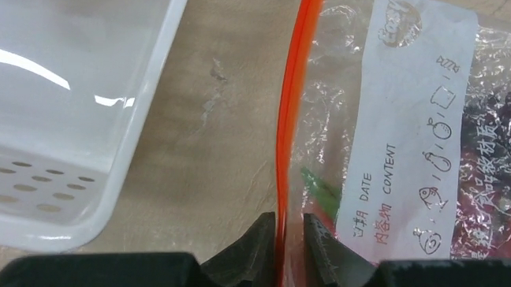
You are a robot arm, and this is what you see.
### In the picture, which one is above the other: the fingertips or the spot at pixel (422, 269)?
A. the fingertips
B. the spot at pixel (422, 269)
A.

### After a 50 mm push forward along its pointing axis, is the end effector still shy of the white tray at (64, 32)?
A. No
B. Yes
B.

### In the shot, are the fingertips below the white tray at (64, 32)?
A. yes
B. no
A.

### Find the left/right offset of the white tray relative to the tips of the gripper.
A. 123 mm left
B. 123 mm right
A.

